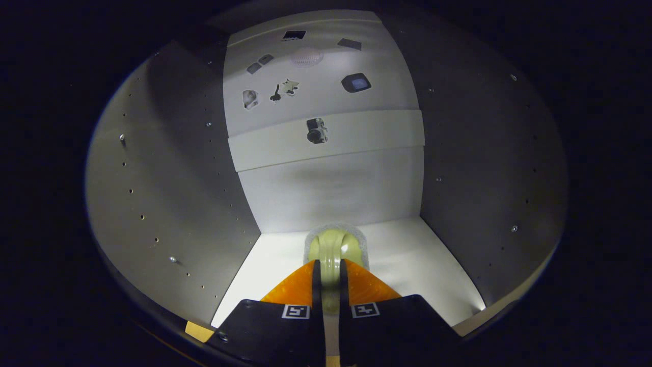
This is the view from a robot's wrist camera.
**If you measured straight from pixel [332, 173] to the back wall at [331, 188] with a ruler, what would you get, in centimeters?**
3.2 centimeters

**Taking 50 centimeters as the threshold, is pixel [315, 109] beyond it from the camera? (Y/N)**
N

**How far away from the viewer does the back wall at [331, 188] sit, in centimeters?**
28.4 centimeters

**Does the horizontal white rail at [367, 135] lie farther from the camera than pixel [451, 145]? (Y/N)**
Y

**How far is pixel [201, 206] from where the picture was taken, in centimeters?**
18.2 centimeters

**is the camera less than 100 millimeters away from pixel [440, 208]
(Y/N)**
N

